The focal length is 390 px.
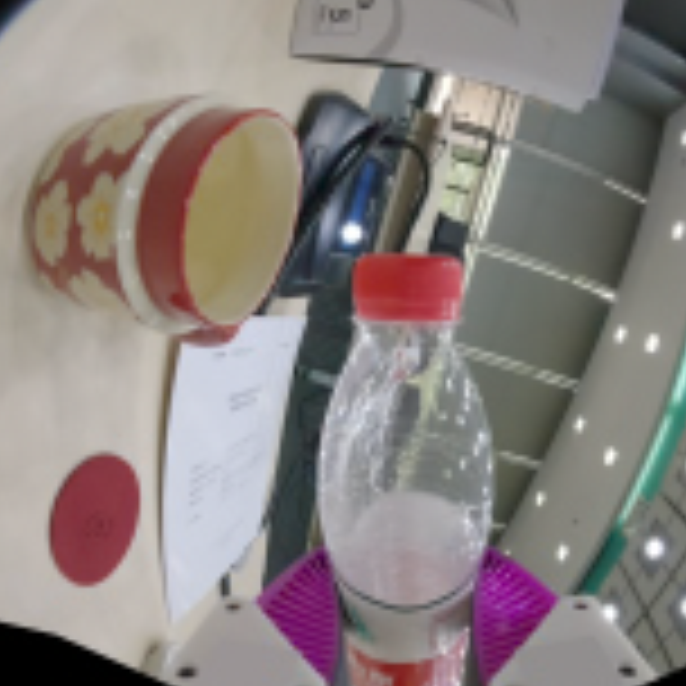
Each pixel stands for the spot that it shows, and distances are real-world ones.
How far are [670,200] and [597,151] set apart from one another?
112.1cm

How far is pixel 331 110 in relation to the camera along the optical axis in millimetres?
318

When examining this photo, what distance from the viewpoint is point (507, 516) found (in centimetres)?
546.1

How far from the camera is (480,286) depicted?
15.158 ft

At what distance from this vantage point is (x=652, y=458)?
8.217ft

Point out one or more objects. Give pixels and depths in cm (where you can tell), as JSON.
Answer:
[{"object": "red-patterned cup", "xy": [173, 209], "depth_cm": 9.6}, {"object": "clear plastic bottle", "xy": [403, 498]}, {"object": "desk", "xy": [38, 385]}]

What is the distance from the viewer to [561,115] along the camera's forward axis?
3604 millimetres

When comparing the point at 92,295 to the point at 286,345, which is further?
the point at 286,345

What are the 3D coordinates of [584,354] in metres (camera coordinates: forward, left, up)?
(4.432, -3.098, -0.076)

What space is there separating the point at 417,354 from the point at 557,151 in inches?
196.62

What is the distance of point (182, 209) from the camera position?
95 millimetres

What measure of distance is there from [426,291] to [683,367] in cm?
355.6

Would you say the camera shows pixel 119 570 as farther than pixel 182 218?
Yes

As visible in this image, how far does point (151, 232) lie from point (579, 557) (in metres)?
4.25

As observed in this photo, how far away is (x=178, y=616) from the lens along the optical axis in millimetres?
288

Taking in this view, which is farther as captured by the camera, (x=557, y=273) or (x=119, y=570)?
(x=557, y=273)

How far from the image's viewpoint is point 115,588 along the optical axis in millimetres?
200

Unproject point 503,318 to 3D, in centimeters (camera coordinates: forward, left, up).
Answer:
(465.1, -198.0, 34.7)
